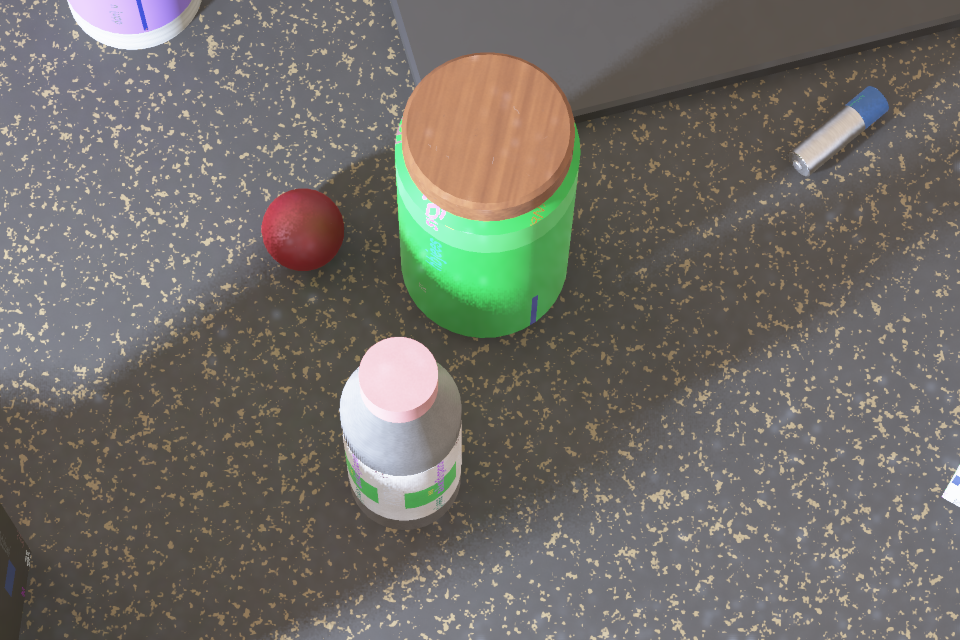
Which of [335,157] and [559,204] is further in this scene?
[335,157]

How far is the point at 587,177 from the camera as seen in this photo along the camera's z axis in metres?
1.072

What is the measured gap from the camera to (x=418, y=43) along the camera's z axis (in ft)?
3.548

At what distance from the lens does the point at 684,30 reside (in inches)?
42.72

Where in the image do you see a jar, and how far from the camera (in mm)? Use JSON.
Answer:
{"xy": [486, 193], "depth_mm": 914}

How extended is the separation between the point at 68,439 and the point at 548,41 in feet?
0.917

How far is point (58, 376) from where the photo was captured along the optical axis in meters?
1.036

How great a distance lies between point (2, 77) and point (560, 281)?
275mm

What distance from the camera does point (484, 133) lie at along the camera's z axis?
923mm

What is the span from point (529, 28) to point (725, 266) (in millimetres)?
142

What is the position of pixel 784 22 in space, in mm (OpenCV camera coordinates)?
(139, -136, 1087)

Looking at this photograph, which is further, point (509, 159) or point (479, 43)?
point (479, 43)

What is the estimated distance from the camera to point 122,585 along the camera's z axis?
1.003 metres

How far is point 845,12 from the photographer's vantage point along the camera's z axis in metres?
1.089

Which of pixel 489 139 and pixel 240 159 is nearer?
pixel 489 139

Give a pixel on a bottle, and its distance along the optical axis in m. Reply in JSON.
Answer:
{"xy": [402, 435], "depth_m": 0.914}

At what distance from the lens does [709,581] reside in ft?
3.302

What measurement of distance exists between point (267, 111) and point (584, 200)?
15.0 centimetres

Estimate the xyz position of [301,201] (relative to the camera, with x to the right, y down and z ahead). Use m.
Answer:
(-0.077, -0.051, 1.028)
